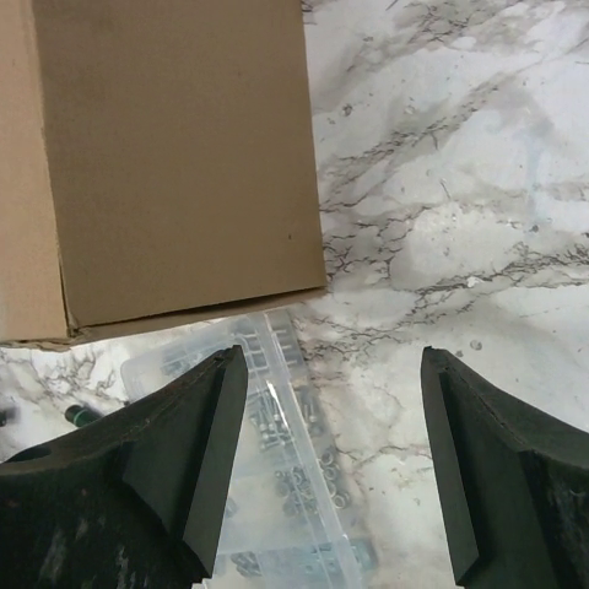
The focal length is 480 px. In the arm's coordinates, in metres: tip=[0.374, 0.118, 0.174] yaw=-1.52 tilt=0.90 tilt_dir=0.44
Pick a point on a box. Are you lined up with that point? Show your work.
Box: at (134, 168)
Where the gripper would land, going straight down: (454, 314)
Offset right in the picture ≈ -0.090 m
Offset up in the picture ≈ 0.070 m
Picture right, in the arm's axes = (cos(yaw), sin(yaw)) = (cos(-1.52), sin(-1.52)) = (0.051, -0.999)
Picture up, in the arm's axes = (-sin(yaw), cos(yaw)) = (0.999, 0.051)
Move = offset right × picture right + offset up × picture up = -0.090 × (0.051, -0.999) + 0.070 × (0.999, 0.051) = (0.065, 0.093) m
New position = tip + move = (0.374, 0.118) + (0.065, 0.093) = (0.439, 0.211) m
Length of the move = √(0.065² + 0.093²) = 0.113 m
Lined up (within 0.02 m)? 0.113 ≥ 0.02, so no
